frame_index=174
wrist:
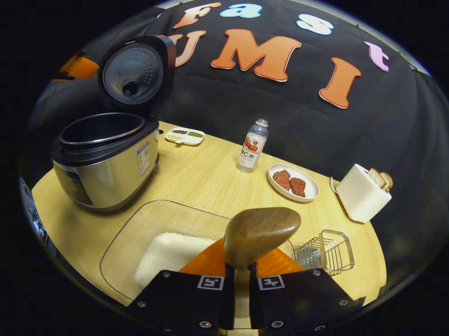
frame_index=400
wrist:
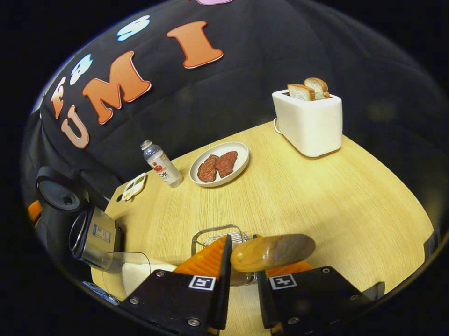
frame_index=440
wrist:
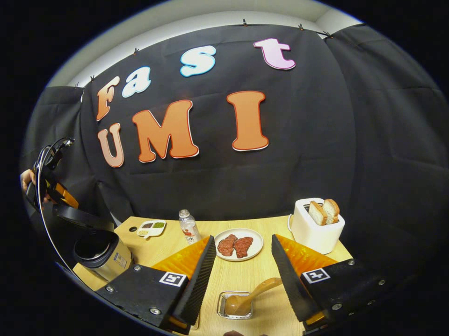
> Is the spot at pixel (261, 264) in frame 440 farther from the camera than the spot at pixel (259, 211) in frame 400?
Yep
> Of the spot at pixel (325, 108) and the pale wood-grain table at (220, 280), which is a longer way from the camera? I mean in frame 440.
The spot at pixel (325, 108)
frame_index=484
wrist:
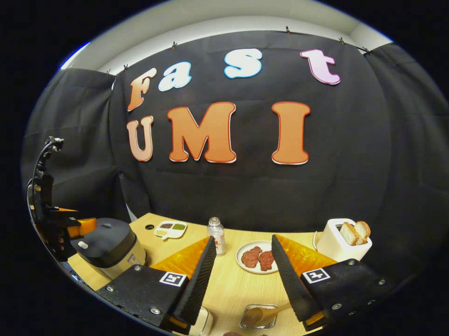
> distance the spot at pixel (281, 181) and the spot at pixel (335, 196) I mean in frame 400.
~132 mm
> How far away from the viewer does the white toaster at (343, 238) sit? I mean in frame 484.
~316 mm
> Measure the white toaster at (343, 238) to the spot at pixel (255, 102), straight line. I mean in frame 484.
~712 mm
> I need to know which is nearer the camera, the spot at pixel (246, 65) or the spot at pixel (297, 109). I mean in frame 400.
The spot at pixel (297, 109)
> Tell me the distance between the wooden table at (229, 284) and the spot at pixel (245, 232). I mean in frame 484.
~349 mm
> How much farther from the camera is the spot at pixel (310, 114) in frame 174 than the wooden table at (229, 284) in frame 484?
222 mm
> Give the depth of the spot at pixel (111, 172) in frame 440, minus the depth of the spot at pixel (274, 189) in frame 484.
137 mm
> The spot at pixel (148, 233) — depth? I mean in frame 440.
~651 mm
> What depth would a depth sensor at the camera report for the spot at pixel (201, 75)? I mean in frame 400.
~497 mm
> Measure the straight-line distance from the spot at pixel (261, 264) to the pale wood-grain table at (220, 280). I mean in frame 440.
~154 mm
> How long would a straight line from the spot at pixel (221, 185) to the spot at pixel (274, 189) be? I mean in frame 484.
~254 mm
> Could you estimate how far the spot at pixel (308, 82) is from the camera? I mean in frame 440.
~559 mm
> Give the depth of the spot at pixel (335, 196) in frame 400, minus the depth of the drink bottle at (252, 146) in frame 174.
-216 mm
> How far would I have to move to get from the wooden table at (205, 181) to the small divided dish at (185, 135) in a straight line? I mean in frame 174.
~339 mm
